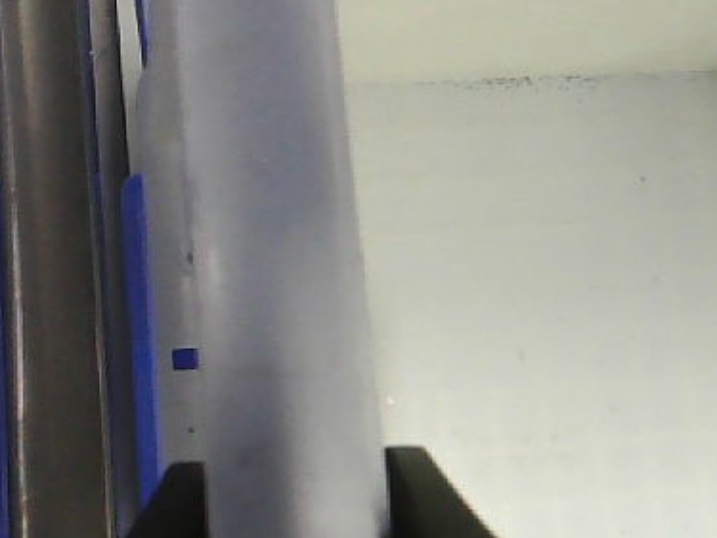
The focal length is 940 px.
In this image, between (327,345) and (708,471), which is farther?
(708,471)

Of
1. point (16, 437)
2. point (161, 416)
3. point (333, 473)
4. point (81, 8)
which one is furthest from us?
point (81, 8)

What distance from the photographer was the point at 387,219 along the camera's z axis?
0.32 m

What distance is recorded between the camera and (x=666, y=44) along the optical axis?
32.0 cm

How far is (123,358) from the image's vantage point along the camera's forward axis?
13.00 inches

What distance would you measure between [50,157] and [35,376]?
9.0cm

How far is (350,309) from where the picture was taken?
3.96 inches

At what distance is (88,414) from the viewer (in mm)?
352

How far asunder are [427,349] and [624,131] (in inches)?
4.01

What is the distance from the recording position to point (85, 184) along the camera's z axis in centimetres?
38.1

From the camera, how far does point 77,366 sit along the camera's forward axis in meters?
0.36

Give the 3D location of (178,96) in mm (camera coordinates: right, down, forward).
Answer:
(-20, -19, 105)

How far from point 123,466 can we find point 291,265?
25.7 cm

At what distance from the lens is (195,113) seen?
4.03 inches

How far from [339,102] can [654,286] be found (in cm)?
23.3

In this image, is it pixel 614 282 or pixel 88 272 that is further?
pixel 88 272

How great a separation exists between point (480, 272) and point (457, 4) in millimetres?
84

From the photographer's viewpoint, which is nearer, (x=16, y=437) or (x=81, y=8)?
(x=16, y=437)

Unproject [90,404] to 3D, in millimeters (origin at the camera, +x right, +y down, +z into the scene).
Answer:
(-102, 51, 353)

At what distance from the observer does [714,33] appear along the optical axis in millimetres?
316

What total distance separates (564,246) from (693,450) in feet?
0.25

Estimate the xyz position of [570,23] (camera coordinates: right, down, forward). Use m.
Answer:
(0.064, -0.074, 0.294)

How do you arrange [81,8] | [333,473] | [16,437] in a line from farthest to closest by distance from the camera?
[81,8] > [16,437] > [333,473]
